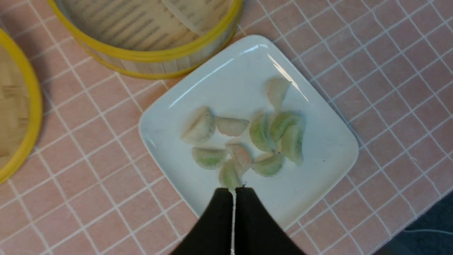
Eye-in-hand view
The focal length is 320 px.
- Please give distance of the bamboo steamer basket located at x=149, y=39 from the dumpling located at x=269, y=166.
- 23.7 centimeters
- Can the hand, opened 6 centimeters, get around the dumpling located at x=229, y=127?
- yes
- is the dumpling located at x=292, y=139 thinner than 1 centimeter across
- no
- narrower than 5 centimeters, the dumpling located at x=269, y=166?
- yes
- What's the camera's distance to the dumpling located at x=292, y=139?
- 42.7 centimeters
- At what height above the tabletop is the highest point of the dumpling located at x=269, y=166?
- 1.7 centimeters
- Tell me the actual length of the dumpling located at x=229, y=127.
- 4.0 centimeters
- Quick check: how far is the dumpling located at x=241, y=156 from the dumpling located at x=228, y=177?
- 3.3 centimeters
